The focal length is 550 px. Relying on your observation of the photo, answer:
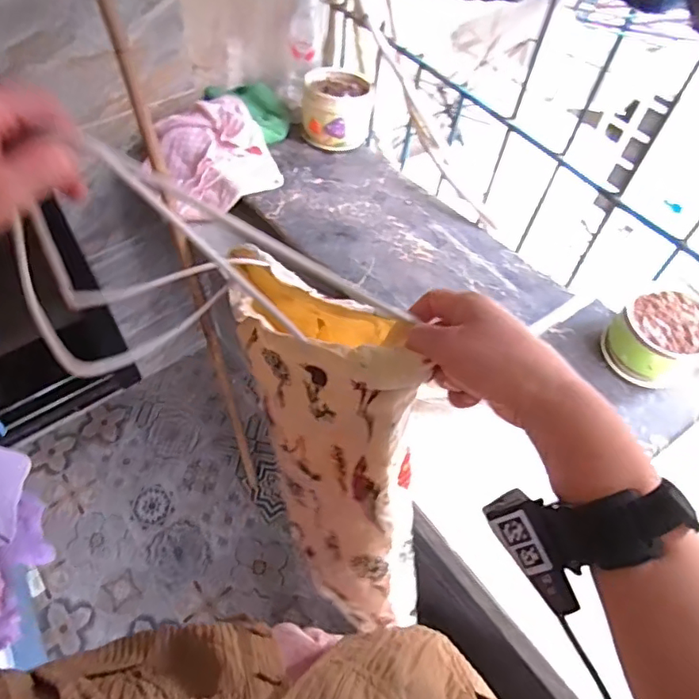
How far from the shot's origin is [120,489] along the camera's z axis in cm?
146.0

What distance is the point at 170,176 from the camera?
103.6 centimetres

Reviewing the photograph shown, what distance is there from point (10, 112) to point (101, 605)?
52.01 inches

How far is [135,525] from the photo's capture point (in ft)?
4.641

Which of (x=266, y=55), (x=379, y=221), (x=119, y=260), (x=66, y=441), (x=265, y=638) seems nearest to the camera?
(x=265, y=638)

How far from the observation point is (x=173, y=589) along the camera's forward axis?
134.5 cm

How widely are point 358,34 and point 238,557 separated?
122.1 cm

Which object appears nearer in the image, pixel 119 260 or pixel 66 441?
pixel 119 260

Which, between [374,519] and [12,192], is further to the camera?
[374,519]

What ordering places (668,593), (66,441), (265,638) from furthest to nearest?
(66,441)
(265,638)
(668,593)

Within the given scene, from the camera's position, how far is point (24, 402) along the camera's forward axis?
1491 mm

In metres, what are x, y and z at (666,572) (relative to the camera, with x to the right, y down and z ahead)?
(0.161, 0.113, 0.284)

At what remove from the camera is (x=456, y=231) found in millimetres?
1019

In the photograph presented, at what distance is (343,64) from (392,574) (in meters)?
1.066

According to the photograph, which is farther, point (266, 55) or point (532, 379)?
point (266, 55)

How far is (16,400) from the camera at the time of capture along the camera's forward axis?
1540mm

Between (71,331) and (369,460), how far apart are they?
1.239m

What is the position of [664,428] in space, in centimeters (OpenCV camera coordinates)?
(45.6, 11.4, 81.1)

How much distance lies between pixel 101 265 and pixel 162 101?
0.398 meters

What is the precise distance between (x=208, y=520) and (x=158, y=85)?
101.4 centimetres

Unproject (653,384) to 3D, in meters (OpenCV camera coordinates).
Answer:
(0.457, 0.053, 0.843)

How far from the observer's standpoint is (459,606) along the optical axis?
1124 mm

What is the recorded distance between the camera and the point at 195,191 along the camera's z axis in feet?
3.319
